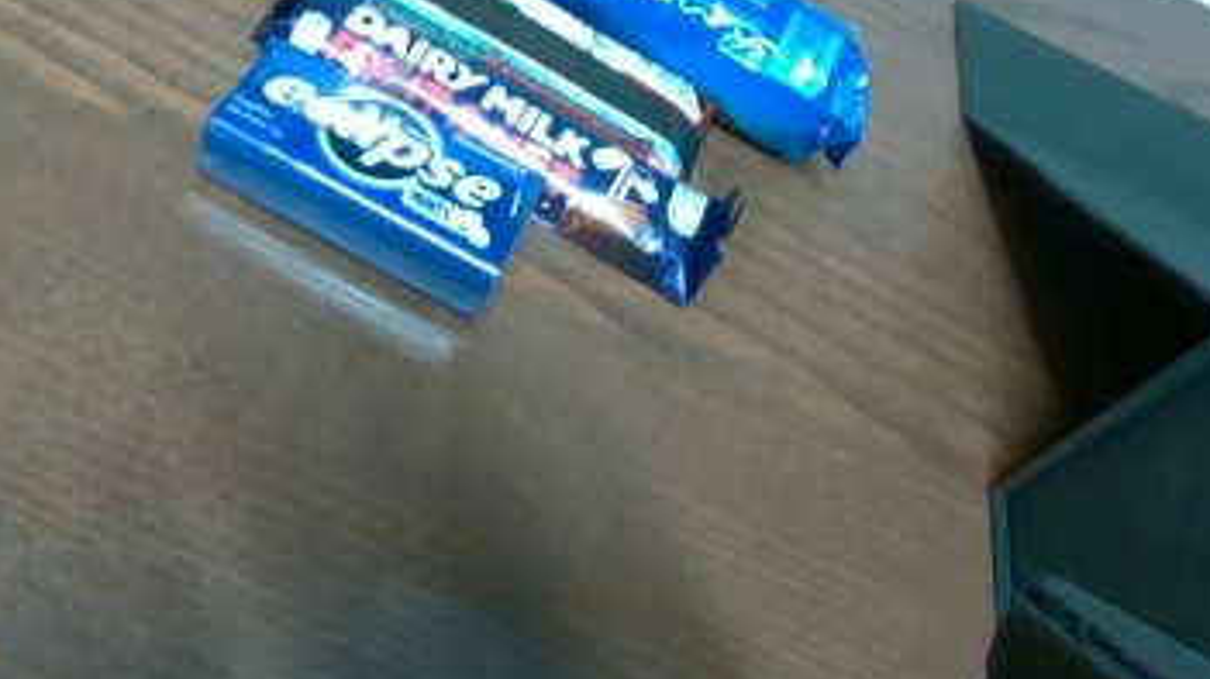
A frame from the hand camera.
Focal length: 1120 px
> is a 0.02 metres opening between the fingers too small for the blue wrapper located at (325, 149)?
yes
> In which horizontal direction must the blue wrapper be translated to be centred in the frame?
right
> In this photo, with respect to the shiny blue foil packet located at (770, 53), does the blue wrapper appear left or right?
left
